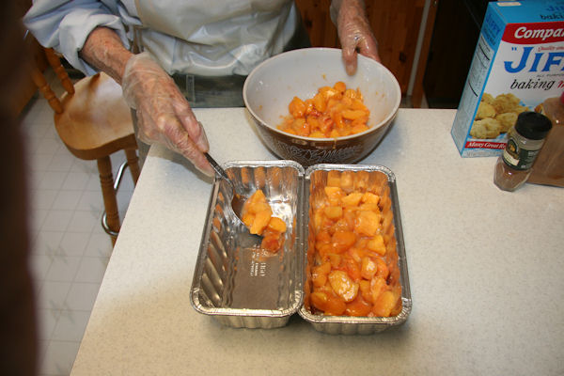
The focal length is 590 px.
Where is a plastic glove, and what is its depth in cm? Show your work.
Location: (164, 111)
Opposite edges: (128, 60), (209, 175)
Apparent span = sqrt((209 - 128)**2 + (175 - 60)**2) = 141 px
Physical span ~ 17.1 cm
Distance from the camera = focal length * physical span / apparent span = 590 * 17.1 / 141 = 71.6 cm
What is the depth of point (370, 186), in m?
0.72
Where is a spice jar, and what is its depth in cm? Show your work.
Location: (521, 150)
Opposite edges: (502, 189), (538, 113)
Apparent span = sqrt((538 - 502)**2 + (189 - 113)**2) = 84 px
Physical span ~ 9.7 cm
Distance from the camera = focal length * physical span / apparent span = 590 * 9.7 / 84 = 68.1 cm
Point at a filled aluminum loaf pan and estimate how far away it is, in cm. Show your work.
Location: (387, 232)
Opposite edges: (350, 164), (363, 334)
Apparent span = sqrt((363 - 350)**2 + (334 - 164)**2) = 170 px
Physical span ~ 19.2 cm
Distance from the camera = focal length * physical span / apparent span = 590 * 19.2 / 170 = 66.6 cm
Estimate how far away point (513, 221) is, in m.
0.70
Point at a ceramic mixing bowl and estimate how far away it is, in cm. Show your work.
Location: (305, 86)
Opposite edges: (242, 95), (397, 110)
Apparent span = sqrt((397 - 242)**2 + (110 - 95)**2) = 156 px
Physical span ~ 20.9 cm
Distance from the camera = focal length * physical span / apparent span = 590 * 20.9 / 156 = 79.0 cm
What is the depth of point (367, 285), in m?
0.63
